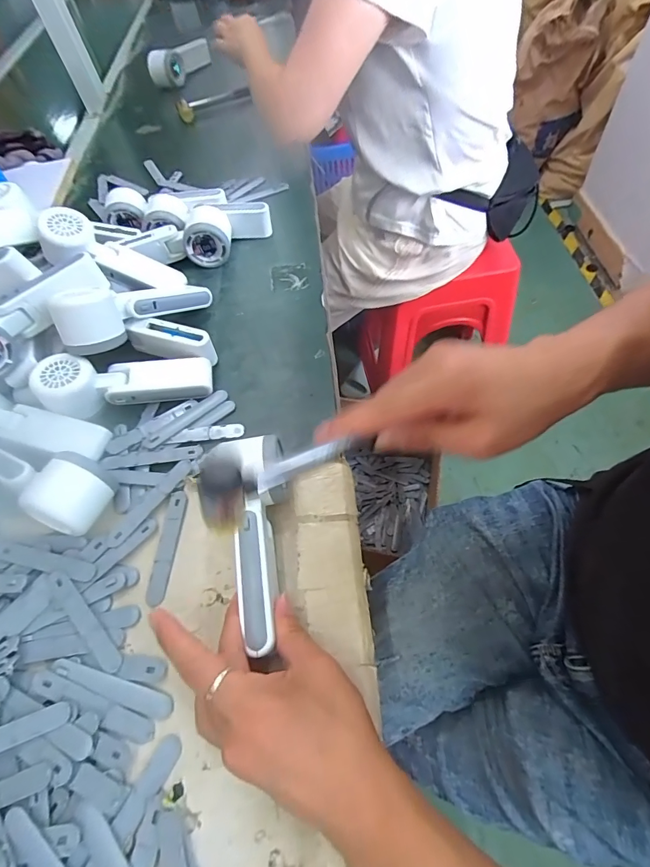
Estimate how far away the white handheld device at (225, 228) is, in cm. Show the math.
Edges: (182, 235), (272, 235)
Real size ≈ 12.1 cm
Size in the image = 272 − 182 = 90 px
Focal length ≈ 410 px
Distance = focal length × real size / size in the image = 410 × 12.1 / 90 = 55.1 cm
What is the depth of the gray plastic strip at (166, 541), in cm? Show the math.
Edges: (180, 490), (153, 607)
Real size ≈ 10.3 cm
Size in the image = √((180 − 153)² + (607 − 490)²) = 120 px
Distance = focal length × real size / size in the image = 410 × 10.3 / 120 = 35.2 cm
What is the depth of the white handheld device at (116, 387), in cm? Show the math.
Edges: (28, 384), (212, 391)
Real size ≈ 19.0 cm
Size in the image = √((212 − 28)² + (391 − 384)²) = 184 px
Distance = focal length × real size / size in the image = 410 × 19.0 / 184 = 42.3 cm
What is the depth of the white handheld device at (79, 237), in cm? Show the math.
Edges: (38, 237), (186, 277)
Real size ≈ 18.8 cm
Size in the image = √((186 − 38)² + (277 − 237)²) = 153 px
Distance = focal length × real size / size in the image = 410 × 18.8 / 153 = 50.4 cm
